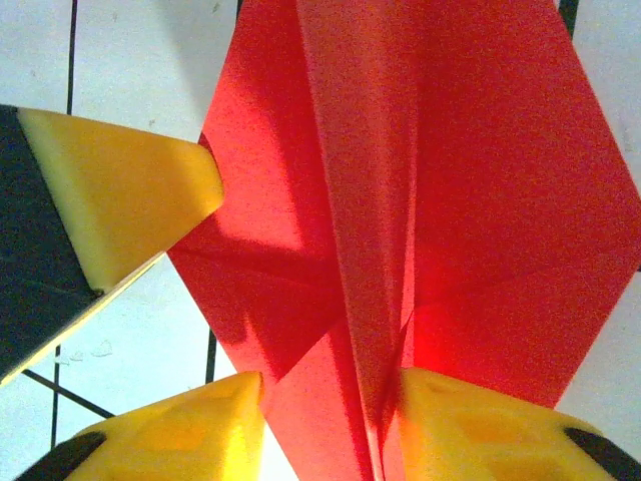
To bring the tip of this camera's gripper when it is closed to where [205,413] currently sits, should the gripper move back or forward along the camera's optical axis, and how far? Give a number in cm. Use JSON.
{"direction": "back", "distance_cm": 2.3}

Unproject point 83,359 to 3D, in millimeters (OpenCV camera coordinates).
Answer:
(-113, 54, 187)

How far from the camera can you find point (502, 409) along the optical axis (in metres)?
0.069

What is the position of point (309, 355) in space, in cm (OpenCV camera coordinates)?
(-0.3, 3.0, 10.7)

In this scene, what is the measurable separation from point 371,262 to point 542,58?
0.191 feet

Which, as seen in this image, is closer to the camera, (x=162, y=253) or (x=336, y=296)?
(x=162, y=253)

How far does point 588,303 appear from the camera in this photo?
87 millimetres

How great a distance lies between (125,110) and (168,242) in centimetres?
11.2

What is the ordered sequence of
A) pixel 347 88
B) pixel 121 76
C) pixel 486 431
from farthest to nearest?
pixel 121 76, pixel 347 88, pixel 486 431

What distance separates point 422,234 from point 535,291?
0.094 ft

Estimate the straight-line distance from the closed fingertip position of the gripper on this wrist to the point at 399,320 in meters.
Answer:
0.024

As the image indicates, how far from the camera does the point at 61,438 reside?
0.197m

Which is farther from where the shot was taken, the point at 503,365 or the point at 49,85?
the point at 49,85

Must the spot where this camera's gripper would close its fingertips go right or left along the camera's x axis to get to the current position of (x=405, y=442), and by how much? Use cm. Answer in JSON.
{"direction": "right", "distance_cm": 1.7}

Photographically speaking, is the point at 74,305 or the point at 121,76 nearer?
the point at 74,305

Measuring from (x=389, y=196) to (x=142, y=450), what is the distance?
0.230 feet

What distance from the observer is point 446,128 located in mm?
94

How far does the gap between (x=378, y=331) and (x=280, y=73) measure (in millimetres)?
70

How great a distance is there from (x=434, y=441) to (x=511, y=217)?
5.3cm

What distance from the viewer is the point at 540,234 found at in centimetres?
8.9

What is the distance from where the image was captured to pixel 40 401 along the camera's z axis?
0.674 feet

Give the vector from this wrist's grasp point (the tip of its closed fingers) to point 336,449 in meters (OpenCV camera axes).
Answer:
(0.002, 0.022, 0.016)

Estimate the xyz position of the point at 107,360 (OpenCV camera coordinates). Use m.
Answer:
(-0.097, 0.052, 0.178)

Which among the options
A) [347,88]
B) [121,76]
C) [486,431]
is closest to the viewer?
[486,431]

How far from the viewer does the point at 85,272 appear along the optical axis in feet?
0.231

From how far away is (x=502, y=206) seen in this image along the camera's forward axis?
0.302 feet

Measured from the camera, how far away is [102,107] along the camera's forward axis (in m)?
0.174
